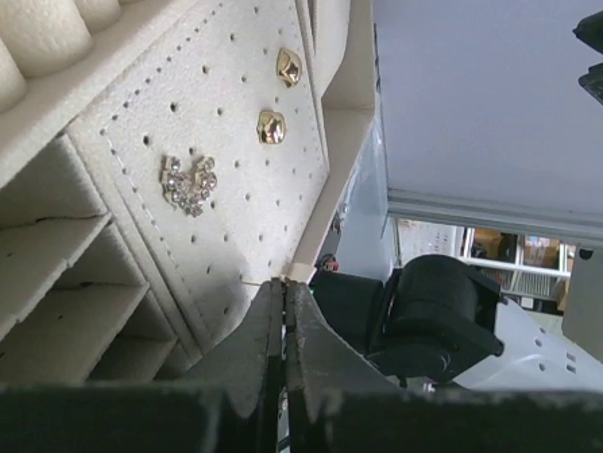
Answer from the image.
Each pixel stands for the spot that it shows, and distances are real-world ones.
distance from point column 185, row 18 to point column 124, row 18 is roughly 17 mm
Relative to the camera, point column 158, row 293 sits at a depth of 113 mm.
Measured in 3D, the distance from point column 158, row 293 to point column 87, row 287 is 16 mm.
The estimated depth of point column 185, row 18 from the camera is 115 mm.
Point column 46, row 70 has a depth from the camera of 87 mm.
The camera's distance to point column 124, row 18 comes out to 102 mm.
